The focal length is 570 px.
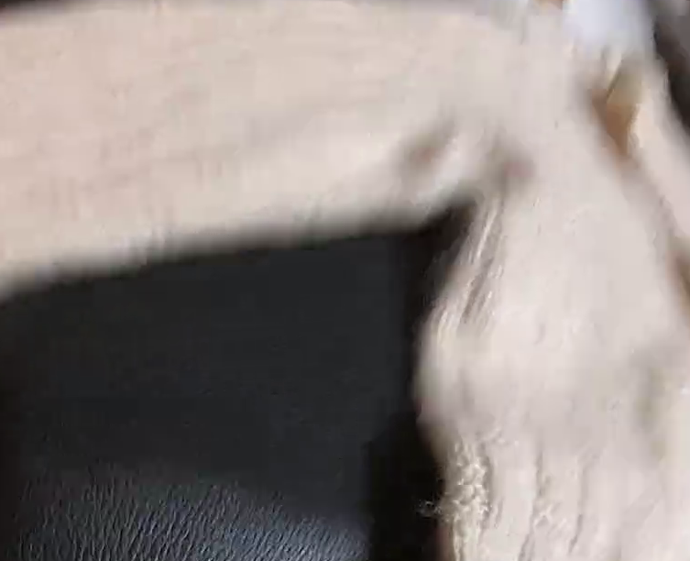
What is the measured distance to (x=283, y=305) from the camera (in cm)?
16.2

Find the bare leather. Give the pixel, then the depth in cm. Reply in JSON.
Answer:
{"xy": [154, 529], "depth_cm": 11.5}

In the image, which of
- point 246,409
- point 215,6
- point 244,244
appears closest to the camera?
point 246,409

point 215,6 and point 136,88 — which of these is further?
point 215,6

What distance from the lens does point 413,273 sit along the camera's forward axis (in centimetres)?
18.9

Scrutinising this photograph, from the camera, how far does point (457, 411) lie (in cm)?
16.0

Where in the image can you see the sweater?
(613, 392)

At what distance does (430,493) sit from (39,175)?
149 mm

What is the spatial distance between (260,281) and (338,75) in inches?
4.54

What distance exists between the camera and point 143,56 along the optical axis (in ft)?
0.65

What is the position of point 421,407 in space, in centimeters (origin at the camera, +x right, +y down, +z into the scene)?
(2.2, 3.7, 16.0)

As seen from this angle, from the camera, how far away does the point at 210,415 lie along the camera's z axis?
13.6 centimetres

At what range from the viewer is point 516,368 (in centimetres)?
17.8

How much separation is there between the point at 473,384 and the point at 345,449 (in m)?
0.05

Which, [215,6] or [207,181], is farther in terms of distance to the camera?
[215,6]

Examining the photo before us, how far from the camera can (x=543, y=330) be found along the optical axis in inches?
7.57

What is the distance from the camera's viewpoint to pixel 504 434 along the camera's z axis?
160mm

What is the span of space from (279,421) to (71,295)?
66 millimetres

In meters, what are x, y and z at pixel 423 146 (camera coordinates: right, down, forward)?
(0.030, -0.056, 0.228)
